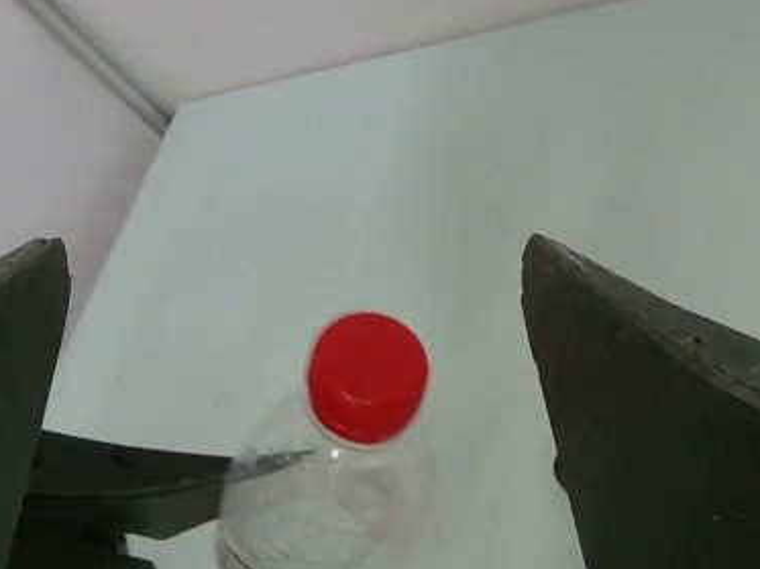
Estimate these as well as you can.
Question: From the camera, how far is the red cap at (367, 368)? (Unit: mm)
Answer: 206

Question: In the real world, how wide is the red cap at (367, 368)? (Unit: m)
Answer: 0.030

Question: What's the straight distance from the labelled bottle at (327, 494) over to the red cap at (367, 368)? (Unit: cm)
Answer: 5.2

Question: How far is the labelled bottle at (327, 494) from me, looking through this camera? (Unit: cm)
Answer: 23.3

